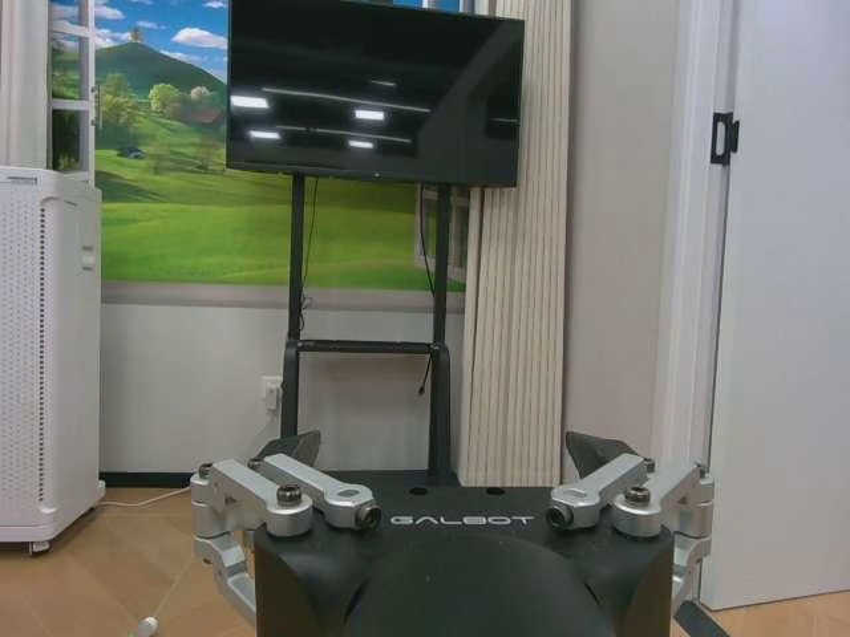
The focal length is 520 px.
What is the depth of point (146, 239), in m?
1.88
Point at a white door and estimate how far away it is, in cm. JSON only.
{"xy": [784, 305], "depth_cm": 131.6}
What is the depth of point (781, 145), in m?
1.29
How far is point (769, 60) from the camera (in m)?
1.27
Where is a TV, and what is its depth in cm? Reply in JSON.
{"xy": [373, 89], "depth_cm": 168.1}
